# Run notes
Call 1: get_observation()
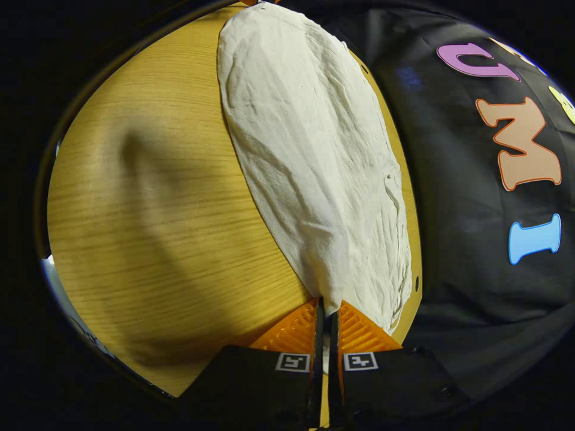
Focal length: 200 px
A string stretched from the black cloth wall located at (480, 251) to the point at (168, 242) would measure 73.7cm.
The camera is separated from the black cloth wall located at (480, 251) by 37.0cm.
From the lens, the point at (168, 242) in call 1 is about 6.9cm away.
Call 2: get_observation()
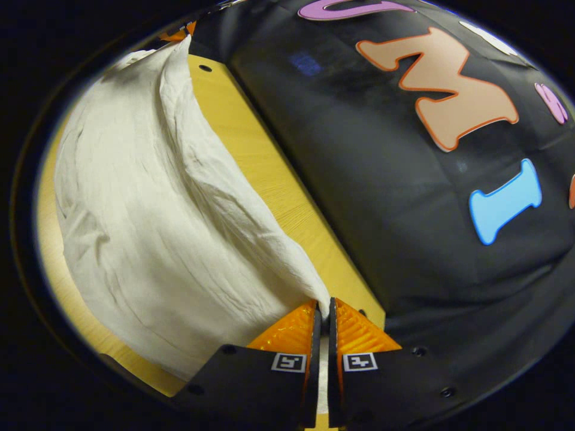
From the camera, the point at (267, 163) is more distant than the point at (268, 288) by 25.2cm.
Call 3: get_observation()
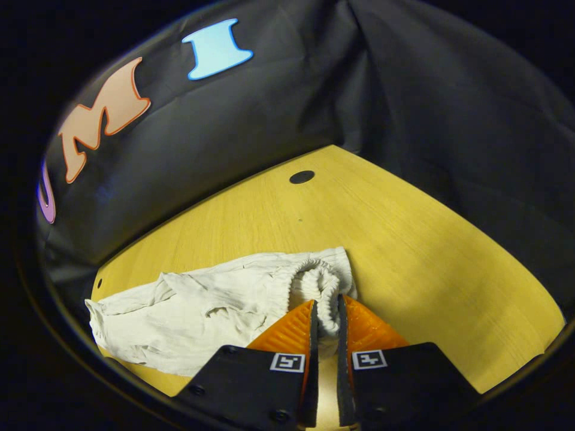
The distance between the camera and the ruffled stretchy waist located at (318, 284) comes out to 14.1cm.
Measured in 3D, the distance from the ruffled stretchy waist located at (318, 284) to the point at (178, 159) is 42.1cm.
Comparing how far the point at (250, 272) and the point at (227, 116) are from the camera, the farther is the point at (227, 116).
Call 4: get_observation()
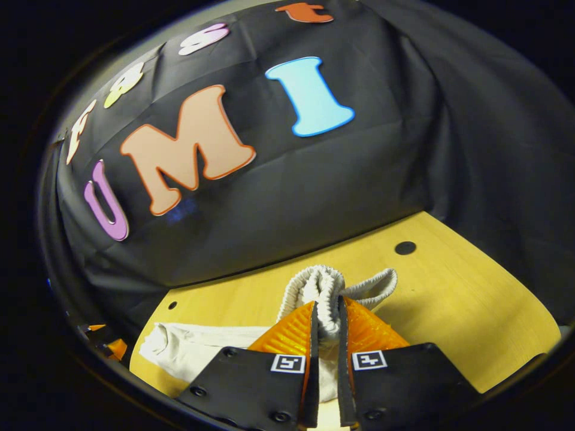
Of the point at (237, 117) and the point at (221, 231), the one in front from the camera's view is the point at (237, 117).
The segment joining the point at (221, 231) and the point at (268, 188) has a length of 16.4cm.
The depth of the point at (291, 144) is 34.9cm.
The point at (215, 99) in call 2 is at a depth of 35.1cm.
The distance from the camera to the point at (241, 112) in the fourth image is 32.9cm.
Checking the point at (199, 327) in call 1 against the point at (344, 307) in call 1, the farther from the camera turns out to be the point at (344, 307) in call 1.
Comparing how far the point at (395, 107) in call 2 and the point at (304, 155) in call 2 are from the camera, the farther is the point at (304, 155) in call 2.
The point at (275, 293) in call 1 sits 10.5cm from the camera.
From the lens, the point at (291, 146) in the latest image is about 35.1cm away.
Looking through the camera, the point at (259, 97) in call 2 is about 43.4cm away.
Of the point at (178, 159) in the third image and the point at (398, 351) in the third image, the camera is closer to the point at (398, 351) in the third image.
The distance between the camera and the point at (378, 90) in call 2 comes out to 30.2cm.
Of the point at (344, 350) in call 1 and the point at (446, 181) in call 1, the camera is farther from the point at (446, 181) in call 1.
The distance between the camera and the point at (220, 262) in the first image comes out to 8.6cm.
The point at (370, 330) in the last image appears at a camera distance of 7.8cm.
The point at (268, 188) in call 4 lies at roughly 38.4cm from the camera.
